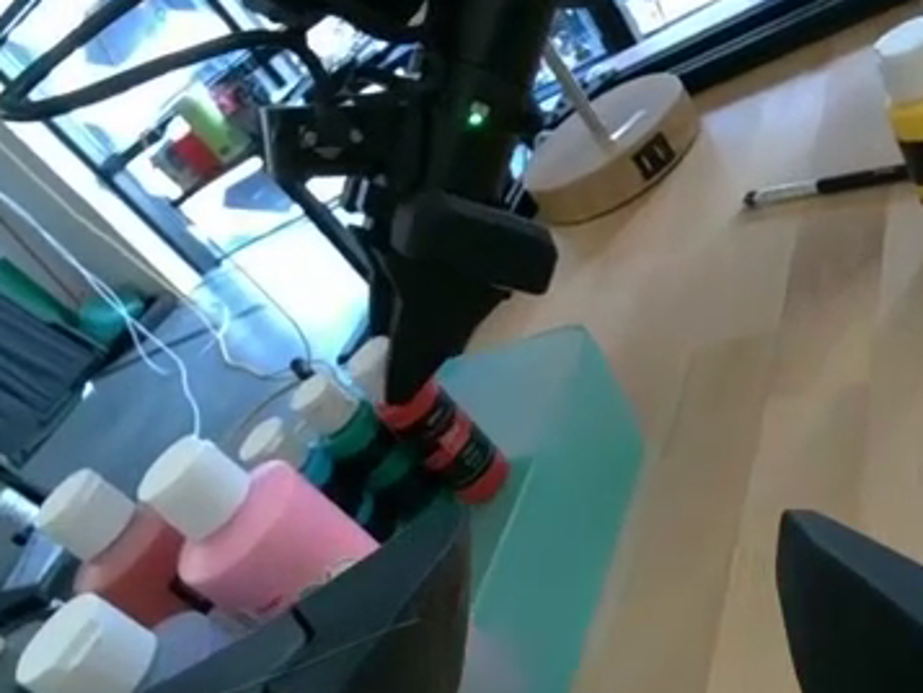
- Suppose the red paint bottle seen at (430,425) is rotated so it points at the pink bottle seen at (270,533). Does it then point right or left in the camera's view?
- left
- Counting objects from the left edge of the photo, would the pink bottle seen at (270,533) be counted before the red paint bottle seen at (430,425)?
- yes
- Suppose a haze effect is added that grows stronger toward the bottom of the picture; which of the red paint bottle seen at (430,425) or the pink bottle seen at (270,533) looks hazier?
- the pink bottle
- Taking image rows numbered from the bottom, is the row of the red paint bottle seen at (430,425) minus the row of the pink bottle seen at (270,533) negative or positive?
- positive
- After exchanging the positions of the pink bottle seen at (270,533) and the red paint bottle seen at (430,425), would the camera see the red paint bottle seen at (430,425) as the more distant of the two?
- no
